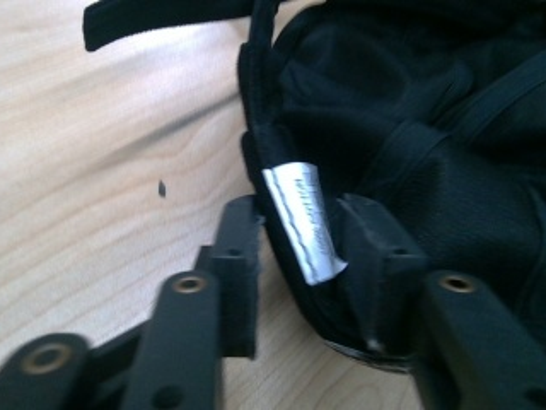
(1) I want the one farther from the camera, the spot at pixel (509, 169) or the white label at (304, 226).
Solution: The spot at pixel (509, 169).
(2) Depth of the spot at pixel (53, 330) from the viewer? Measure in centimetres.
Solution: 11.6 cm.
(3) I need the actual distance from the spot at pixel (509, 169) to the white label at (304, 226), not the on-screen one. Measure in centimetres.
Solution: 7.8 cm.
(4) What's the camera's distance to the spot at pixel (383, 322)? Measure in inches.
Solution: 3.0 in.
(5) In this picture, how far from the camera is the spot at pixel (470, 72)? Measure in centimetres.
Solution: 16.7 cm.
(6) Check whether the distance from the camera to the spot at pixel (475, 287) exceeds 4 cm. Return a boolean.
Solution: True
